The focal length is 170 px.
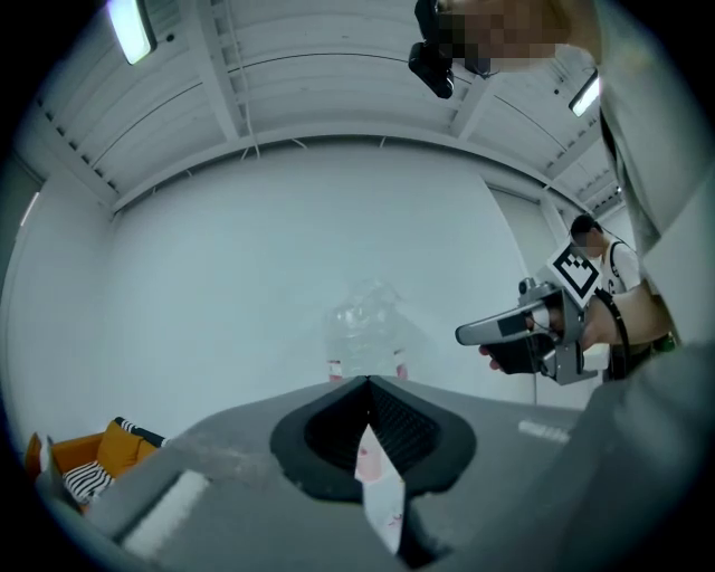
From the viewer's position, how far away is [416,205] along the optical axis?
3.437 feet

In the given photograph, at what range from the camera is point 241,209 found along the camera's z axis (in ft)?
3.07

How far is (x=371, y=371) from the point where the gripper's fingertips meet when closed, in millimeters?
350

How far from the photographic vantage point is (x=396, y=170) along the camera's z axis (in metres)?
1.14

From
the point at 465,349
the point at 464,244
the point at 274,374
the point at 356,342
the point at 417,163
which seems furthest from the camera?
the point at 417,163

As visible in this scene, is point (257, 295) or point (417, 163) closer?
point (257, 295)

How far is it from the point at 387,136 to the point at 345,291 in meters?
1.48

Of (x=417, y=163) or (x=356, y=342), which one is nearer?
(x=356, y=342)

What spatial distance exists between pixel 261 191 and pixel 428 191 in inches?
47.26

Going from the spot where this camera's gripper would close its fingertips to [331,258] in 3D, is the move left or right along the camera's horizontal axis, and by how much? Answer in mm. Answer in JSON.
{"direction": "left", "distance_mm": 170}

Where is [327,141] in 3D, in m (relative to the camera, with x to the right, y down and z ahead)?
(-0.299, -1.301, 1.201)

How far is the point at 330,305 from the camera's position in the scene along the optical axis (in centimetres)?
81.1

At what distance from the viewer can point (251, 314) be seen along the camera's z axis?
763mm

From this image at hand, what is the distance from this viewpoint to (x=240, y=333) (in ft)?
2.39

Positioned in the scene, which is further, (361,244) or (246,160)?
(246,160)

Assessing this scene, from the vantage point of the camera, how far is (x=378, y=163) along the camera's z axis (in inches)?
45.07

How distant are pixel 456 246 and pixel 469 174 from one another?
941 millimetres

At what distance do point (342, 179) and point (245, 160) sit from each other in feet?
3.11

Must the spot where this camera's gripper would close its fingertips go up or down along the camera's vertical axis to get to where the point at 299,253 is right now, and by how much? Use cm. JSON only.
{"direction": "up", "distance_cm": 24.4}

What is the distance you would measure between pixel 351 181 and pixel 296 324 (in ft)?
3.26

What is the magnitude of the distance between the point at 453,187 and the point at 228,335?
6.035ft

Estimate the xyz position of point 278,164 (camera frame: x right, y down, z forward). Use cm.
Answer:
(-65.5, -97.4, 107.8)

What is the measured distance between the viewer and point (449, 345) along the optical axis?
2.635ft

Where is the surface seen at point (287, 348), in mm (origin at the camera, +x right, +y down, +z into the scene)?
(-350, 285, 735)

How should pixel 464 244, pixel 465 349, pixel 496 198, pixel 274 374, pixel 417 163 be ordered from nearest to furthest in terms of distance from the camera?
1. pixel 274 374
2. pixel 465 349
3. pixel 464 244
4. pixel 417 163
5. pixel 496 198

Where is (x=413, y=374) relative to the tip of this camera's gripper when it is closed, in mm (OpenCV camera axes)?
(245, 370, 636)

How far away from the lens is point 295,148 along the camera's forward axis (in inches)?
45.31
